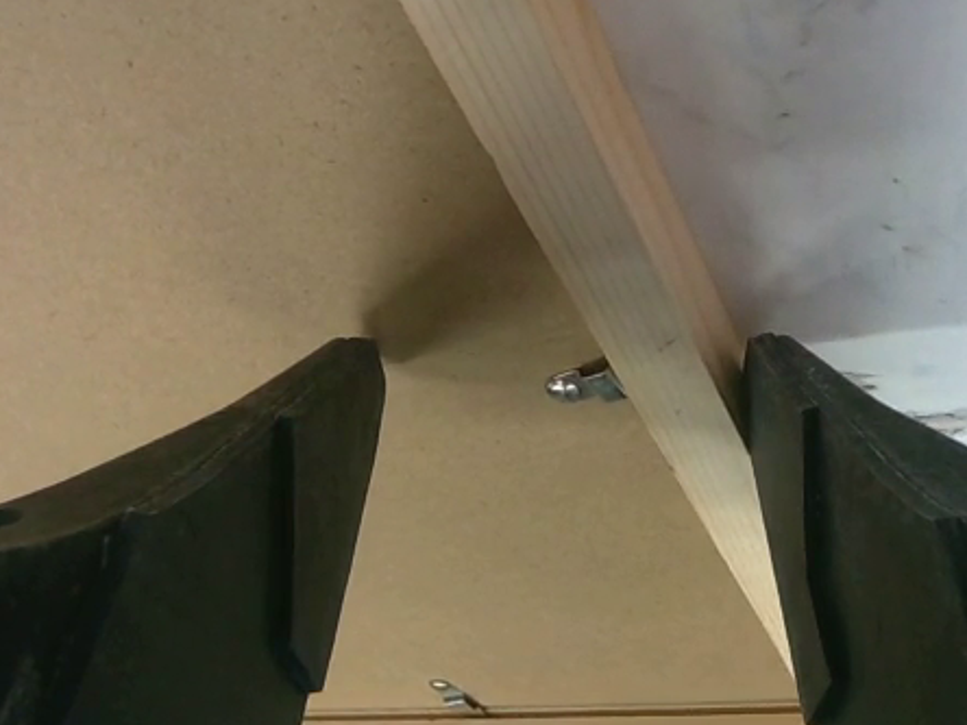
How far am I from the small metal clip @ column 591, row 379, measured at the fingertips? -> roughly 15 mm
